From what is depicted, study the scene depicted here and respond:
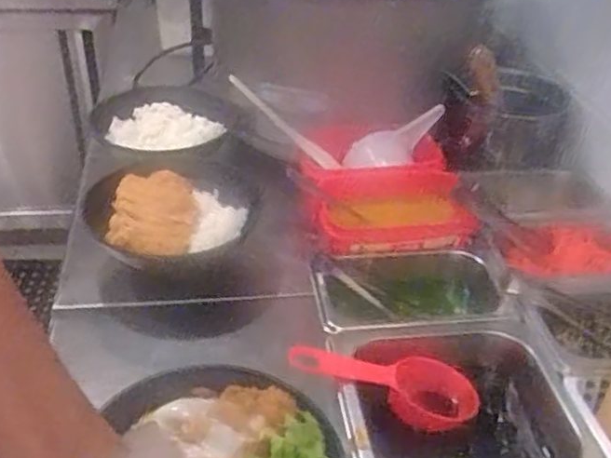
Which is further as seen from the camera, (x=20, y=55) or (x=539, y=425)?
(x=20, y=55)

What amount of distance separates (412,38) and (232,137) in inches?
10.09

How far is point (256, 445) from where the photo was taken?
1.519ft

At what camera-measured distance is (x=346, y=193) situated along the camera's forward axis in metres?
0.740

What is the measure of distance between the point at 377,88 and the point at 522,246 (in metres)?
0.372

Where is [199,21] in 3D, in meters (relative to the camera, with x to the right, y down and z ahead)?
(-0.174, -0.341, 1.101)

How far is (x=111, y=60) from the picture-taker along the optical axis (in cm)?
153.2

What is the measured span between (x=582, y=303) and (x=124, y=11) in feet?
3.971

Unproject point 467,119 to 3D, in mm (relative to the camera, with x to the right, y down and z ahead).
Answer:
(192, -130, 809)

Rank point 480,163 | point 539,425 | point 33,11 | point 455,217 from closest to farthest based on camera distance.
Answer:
point 539,425 < point 455,217 < point 480,163 < point 33,11

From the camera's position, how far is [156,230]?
668 mm

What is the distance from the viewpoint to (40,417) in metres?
0.255

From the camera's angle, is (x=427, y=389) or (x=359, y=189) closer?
(x=427, y=389)

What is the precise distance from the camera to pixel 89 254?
2.482 ft

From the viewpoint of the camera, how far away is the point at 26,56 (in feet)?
5.040

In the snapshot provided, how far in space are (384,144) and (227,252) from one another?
0.261 m

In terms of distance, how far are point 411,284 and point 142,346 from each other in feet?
0.887

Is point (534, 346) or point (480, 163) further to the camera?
point (480, 163)

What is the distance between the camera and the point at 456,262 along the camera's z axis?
2.196 feet

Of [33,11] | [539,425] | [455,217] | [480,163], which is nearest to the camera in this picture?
[539,425]

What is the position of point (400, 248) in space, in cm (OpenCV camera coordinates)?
(9.3, 1.9, 66.2)

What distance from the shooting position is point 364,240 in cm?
64.9

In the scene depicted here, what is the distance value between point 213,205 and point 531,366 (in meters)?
0.362
